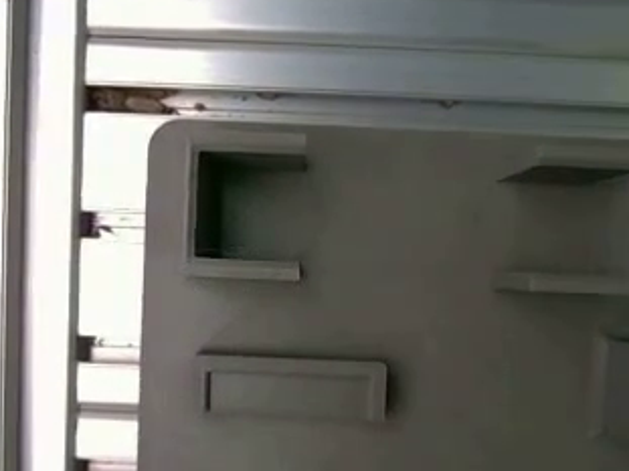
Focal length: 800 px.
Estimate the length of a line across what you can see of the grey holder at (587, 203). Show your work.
Physical size ≈ 3.8 cm
Edges: (577, 291), (582, 148)
Size in pixels = √((582 − 577)² + (291 − 148)²) = 143 px
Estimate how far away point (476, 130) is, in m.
0.255
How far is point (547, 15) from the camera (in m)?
0.251
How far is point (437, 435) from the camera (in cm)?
25.1
